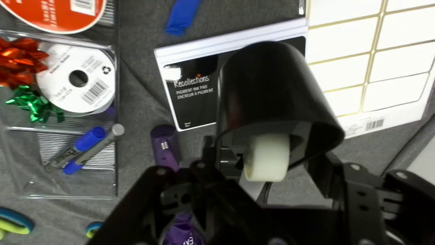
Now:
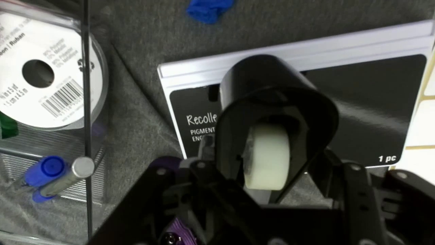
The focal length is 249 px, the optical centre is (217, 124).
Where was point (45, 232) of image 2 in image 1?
[70, 203]
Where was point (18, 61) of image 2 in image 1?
[66, 72]
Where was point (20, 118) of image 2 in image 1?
[68, 108]
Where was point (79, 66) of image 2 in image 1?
[103, 70]
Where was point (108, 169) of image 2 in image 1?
[118, 141]
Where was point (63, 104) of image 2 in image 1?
[95, 95]
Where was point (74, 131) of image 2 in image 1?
[95, 115]
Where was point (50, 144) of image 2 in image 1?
[82, 125]
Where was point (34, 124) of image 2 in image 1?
[76, 111]
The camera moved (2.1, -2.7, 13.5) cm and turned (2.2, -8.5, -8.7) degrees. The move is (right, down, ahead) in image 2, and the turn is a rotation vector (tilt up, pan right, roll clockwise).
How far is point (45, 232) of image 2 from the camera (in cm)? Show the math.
In image 1: (70, 203)
Lens distortion: small
With the camera's turn undone = (70, 203) rotated by (-2.2, 8.5, 8.7) degrees = (105, 188)
Shift in x = 105 - 45 = 60 px
Pixels from centre = 105 - 217 = -112 px
Depth = (focal length × move right - pixels from centre × move ahead) / shift = (249 × 2.1 - (-112) × 13.5) / 60 = (522.9 - (-1512)) / 60 = 2034.9 / 60 = 33.9 cm
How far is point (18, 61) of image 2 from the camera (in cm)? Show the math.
In image 1: (66, 72)
Lens distortion: small
With the camera's turn undone = (66, 72) rotated by (-2.2, 8.5, 8.7) degrees = (121, 67)
Shift in x = 121 - 18 = 103 px
Pixels from centre = 121 - 217 = -96 px
Depth = (focal length × move right - pixels from centre × move ahead) / shift = (249 × 2.1 - (-96) × 13.5) / 103 = (522.9 - (-1296)) / 103 = 1818.9 / 103 = 17.7 cm
